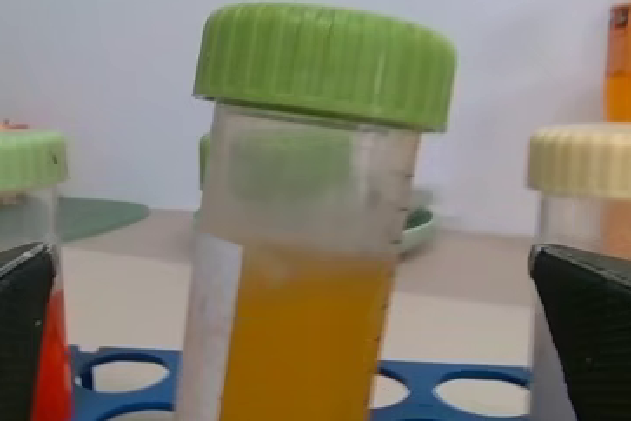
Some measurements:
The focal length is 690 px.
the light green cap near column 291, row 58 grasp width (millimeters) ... 13
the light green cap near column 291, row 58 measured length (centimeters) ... 3.4
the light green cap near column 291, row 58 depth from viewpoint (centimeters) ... 8.5
